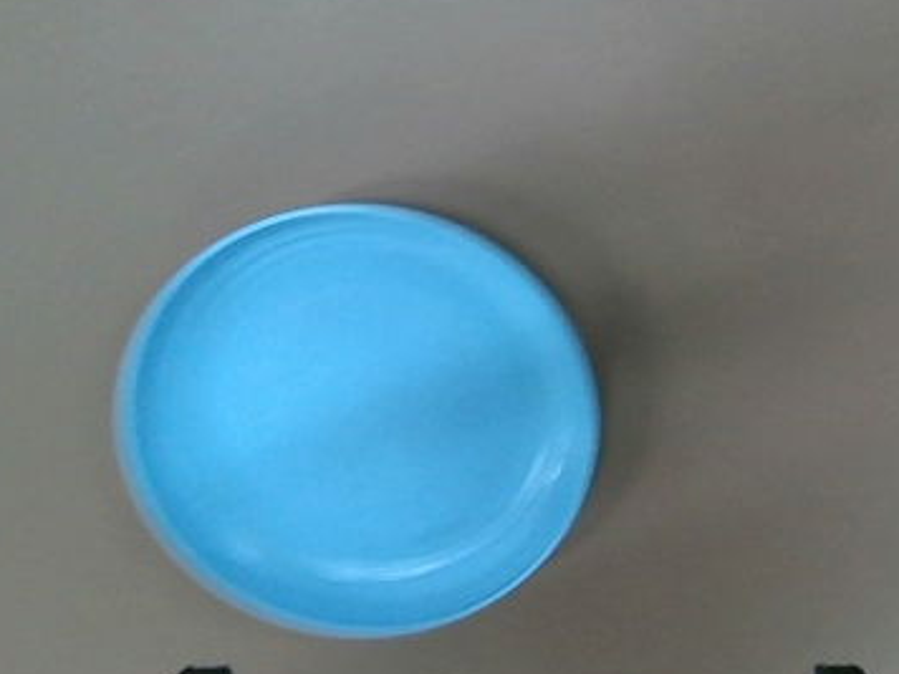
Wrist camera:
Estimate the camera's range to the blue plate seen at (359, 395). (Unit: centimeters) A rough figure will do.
43
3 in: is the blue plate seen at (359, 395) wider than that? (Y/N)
Y
